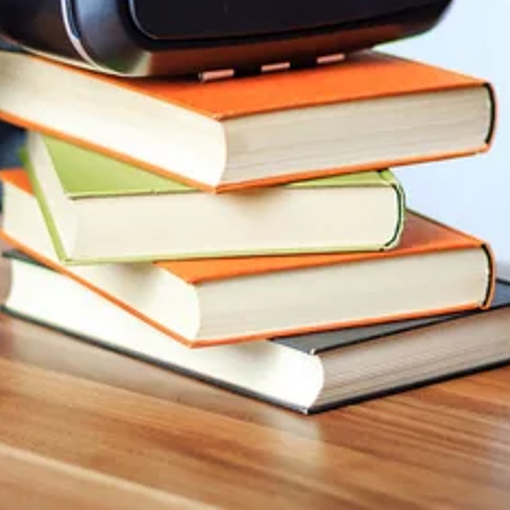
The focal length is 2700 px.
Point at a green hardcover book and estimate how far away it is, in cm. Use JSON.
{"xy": [195, 216], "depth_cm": 109.7}
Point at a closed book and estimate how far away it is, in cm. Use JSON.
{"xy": [304, 354], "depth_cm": 108.6}
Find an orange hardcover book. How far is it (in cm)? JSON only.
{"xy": [249, 116], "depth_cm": 107.9}
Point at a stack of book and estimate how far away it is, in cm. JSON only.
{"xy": [253, 223], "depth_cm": 110.1}
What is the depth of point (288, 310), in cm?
109.6
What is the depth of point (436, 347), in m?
1.130
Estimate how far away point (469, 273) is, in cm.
113.3
